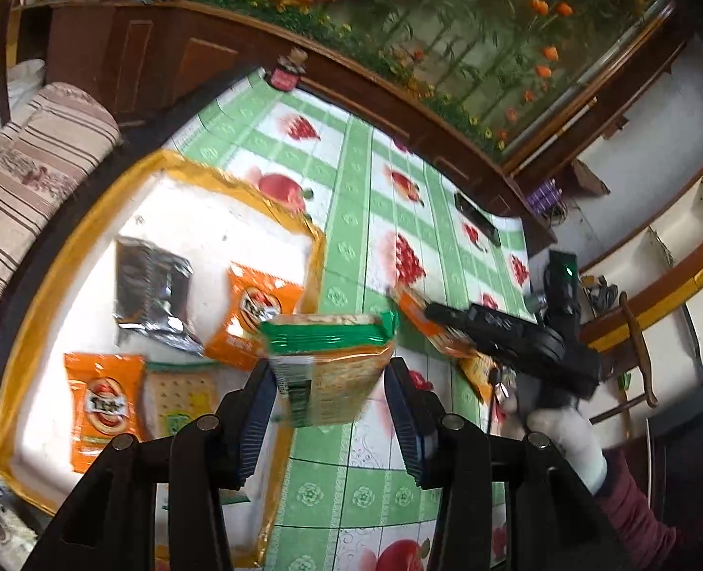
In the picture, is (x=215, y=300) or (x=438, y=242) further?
(x=438, y=242)

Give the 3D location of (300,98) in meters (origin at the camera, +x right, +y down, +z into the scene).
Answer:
(-0.094, -0.372, 0.507)

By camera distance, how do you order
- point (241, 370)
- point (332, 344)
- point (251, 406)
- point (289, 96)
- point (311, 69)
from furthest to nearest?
point (311, 69) > point (289, 96) > point (241, 370) > point (332, 344) > point (251, 406)

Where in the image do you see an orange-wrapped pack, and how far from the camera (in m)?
(422, 324), 0.301 m

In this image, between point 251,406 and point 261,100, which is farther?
point 261,100

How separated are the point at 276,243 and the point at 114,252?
15.8 centimetres

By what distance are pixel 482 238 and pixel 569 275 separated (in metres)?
0.47

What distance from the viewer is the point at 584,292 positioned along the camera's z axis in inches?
47.66

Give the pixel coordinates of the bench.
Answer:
(40,159)

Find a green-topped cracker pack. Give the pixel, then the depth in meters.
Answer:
[332, 358], 0.102 meters

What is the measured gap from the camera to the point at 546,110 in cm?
113.2

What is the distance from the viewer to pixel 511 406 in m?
0.20

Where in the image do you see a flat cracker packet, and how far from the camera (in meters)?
[182, 397], 0.163 meters

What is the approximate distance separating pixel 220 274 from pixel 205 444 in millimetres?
204

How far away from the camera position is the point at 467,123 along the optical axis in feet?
4.10

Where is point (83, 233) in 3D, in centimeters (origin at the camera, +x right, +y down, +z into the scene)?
(-18.5, -3.7, 14.4)

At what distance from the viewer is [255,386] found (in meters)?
0.09

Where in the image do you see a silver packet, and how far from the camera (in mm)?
[152,292], 179 mm

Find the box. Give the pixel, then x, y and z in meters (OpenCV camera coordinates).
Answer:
[72, 261], at (-0.190, -0.017, 0.138)

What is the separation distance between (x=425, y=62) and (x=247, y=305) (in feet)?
4.46

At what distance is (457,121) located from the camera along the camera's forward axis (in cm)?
123.9

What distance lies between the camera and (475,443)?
0.211ft

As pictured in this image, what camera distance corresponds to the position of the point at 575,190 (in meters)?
1.45
